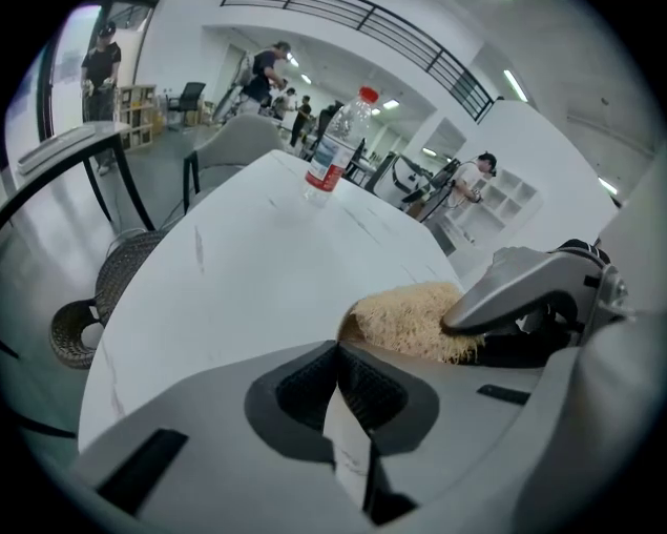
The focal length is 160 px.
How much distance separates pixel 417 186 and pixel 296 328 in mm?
3091

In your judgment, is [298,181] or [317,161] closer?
[317,161]

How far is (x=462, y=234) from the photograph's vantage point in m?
1.628

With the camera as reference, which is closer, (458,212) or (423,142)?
(458,212)

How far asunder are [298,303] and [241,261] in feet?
0.260

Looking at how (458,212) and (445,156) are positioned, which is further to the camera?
(445,156)

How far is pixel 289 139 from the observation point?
4011 millimetres

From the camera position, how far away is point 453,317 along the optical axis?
8.2cm

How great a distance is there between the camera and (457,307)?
3.46 inches

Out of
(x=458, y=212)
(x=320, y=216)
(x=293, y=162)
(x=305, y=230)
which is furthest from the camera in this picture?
(x=458, y=212)

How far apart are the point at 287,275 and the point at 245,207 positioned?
130mm

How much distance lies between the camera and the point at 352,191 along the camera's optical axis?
0.463 metres

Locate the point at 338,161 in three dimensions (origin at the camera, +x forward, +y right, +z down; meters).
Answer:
(0.237, 0.009, -0.179)

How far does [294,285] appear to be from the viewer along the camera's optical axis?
176 millimetres

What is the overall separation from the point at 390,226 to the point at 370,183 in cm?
277.5

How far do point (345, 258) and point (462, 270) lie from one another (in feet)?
7.611

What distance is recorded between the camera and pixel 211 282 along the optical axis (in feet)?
0.432

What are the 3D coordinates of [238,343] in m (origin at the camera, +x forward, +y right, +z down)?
(0.115, -0.079, 0.064)

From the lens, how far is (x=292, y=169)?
1.210ft

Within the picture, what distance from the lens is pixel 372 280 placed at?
24.6 cm

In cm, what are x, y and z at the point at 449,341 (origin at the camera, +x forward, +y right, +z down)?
(8.2, 7.3, 4.7)

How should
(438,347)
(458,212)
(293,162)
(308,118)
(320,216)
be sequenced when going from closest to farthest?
(438,347), (320,216), (293,162), (458,212), (308,118)

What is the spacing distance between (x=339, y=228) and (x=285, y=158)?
0.315 meters
